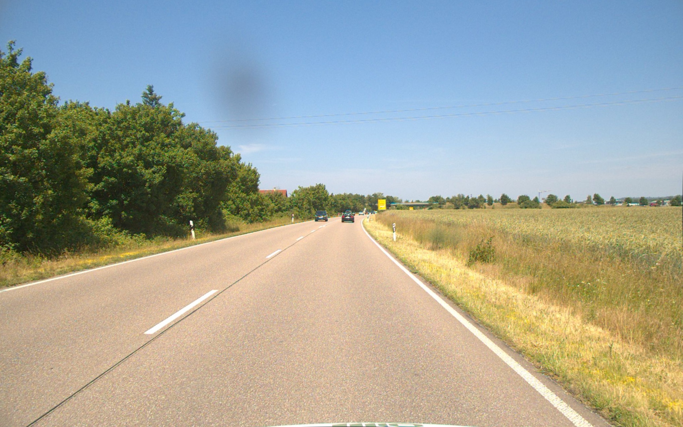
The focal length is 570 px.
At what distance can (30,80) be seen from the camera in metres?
20.5

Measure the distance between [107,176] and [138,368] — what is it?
80.5 ft

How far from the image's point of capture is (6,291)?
35.9 ft

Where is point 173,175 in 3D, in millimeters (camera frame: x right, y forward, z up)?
(-9620, 31904, 1805)

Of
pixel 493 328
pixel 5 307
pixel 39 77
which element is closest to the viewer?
pixel 493 328

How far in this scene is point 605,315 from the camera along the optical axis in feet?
29.5

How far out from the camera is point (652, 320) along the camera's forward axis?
8.18 metres

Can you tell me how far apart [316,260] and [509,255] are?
6.11 m

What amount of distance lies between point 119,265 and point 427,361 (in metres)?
12.7

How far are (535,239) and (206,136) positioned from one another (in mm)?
27682

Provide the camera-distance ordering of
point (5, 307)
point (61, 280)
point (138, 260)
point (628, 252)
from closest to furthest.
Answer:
point (5, 307), point (61, 280), point (628, 252), point (138, 260)

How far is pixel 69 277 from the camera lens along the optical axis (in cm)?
1346

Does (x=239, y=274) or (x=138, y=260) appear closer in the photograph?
(x=239, y=274)

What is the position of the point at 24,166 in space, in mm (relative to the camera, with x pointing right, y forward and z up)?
(-11266, 20027, 1435)

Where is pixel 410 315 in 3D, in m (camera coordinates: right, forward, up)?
(0.96, 8.72, -1.52)

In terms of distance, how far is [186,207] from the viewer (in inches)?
1467

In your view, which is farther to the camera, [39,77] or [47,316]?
[39,77]

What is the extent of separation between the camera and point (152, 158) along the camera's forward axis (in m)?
29.4

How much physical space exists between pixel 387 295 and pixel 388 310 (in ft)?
5.48

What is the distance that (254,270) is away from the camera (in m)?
15.1

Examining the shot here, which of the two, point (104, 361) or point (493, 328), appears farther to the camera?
point (493, 328)

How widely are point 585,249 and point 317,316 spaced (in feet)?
40.7

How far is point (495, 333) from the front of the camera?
292 inches
